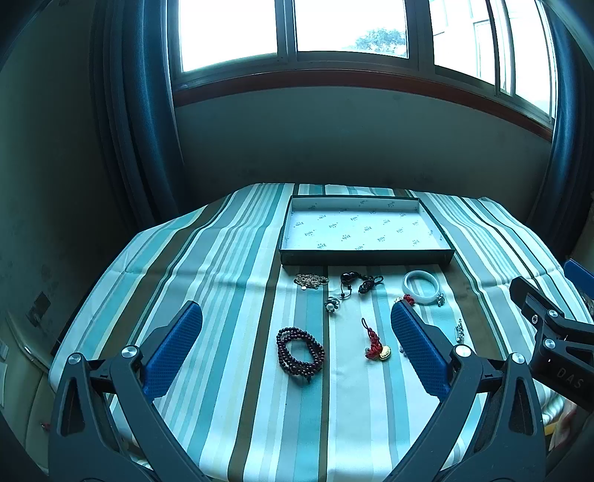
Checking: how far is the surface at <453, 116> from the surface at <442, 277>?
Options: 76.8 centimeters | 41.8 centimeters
76.8 centimeters

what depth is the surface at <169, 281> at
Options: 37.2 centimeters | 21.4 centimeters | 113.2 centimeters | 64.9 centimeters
37.2 centimeters

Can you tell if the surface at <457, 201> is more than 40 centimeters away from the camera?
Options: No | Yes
Yes

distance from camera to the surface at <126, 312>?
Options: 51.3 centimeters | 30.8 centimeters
30.8 centimeters

